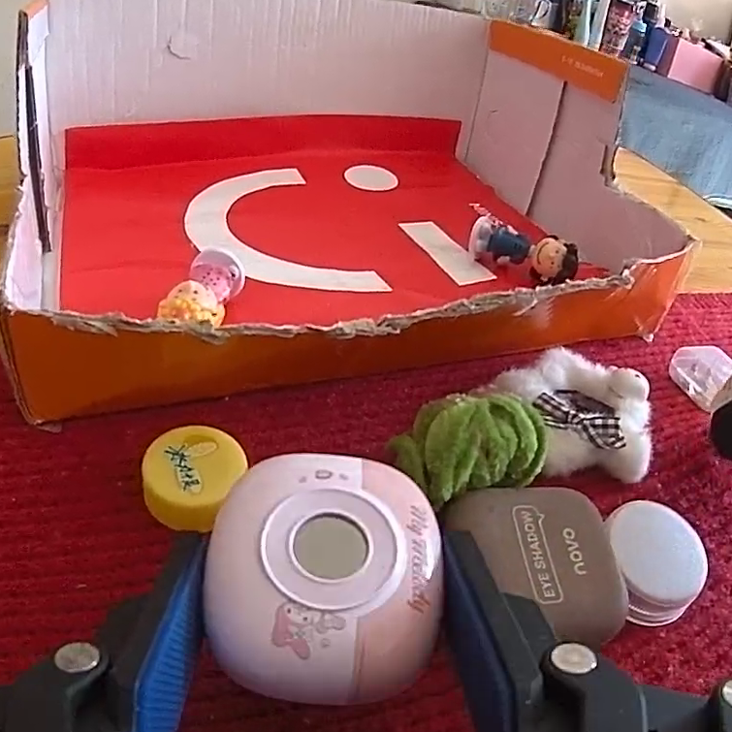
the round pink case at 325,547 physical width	4 cm
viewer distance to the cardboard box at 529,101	31 cm
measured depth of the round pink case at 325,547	11 cm
